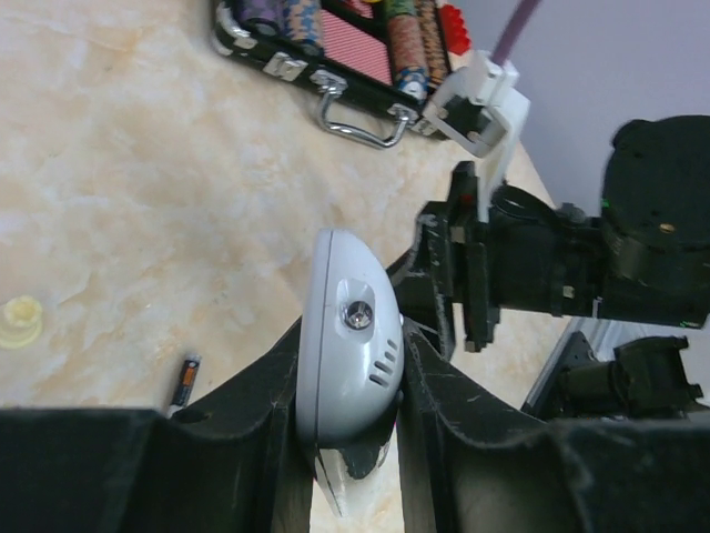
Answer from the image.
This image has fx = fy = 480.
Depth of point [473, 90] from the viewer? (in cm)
About 23.7 centimeters from the camera.
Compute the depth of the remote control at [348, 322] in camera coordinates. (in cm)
The remote control at [348, 322] sits about 8.8 centimeters away.
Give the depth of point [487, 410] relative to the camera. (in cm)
7.8 centimeters.
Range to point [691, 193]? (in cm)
Roughly 17.6 centimeters.
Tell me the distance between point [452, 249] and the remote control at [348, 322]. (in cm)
I'd say 18.6 centimeters.
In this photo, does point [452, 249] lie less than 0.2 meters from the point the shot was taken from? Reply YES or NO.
NO
